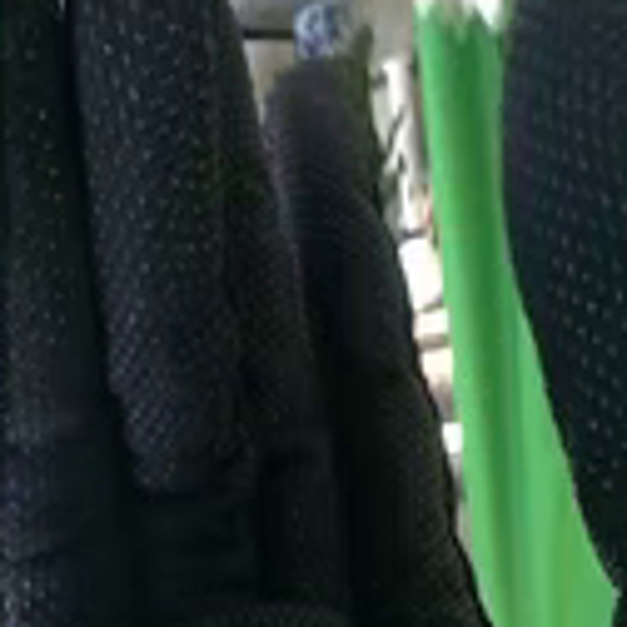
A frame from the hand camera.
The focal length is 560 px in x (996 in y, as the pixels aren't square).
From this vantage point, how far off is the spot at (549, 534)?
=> 1380 millimetres
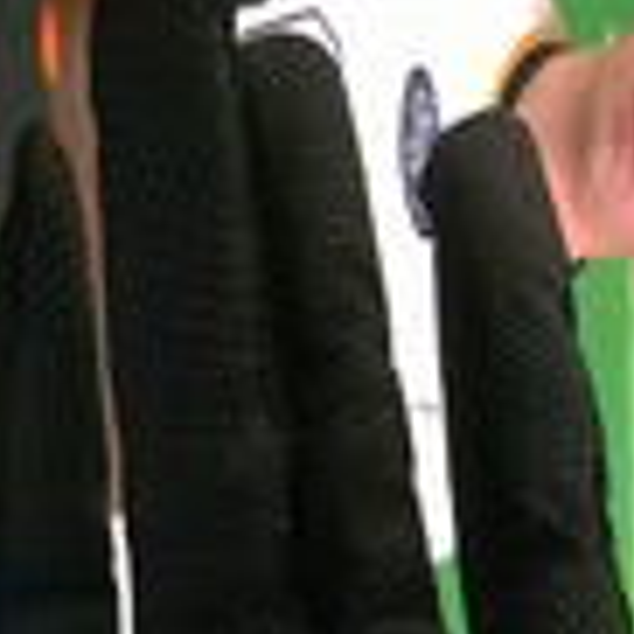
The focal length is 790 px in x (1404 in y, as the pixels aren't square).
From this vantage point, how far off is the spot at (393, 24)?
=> 833 millimetres
